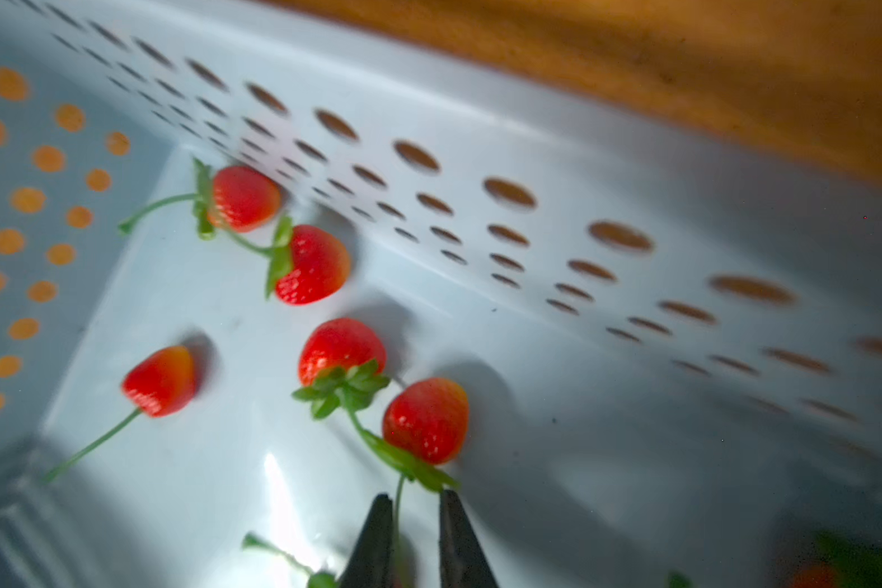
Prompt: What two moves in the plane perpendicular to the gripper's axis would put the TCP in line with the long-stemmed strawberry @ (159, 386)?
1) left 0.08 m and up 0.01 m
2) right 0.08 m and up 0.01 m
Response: 1

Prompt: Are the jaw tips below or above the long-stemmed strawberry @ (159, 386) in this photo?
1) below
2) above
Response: 1

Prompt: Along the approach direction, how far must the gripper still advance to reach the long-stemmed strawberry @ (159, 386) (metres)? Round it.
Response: 0.04 m.

